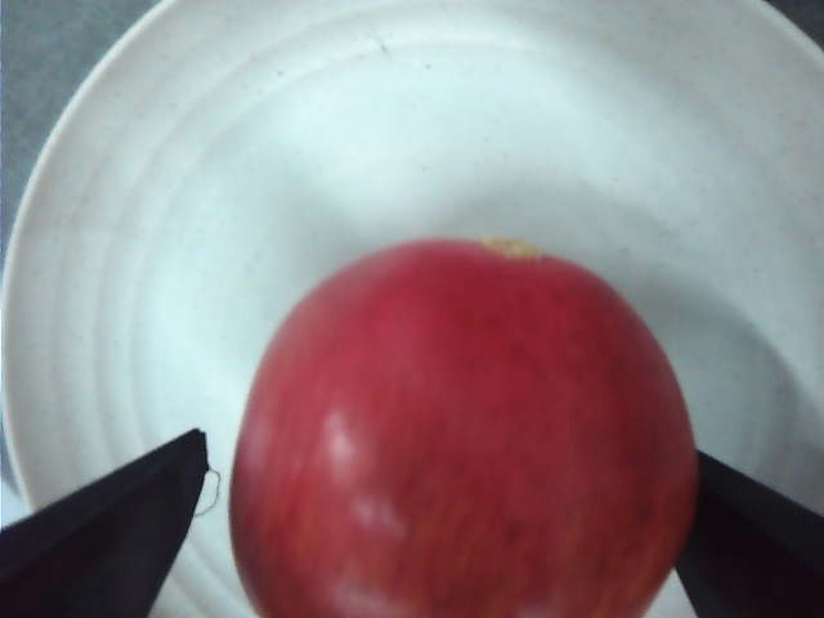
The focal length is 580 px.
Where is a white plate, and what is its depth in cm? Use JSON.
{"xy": [252, 142], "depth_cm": 13.7}
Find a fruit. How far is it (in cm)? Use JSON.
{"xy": [465, 444], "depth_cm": 7.5}
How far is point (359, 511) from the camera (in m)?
0.07
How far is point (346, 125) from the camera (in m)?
0.14
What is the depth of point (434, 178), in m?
0.14
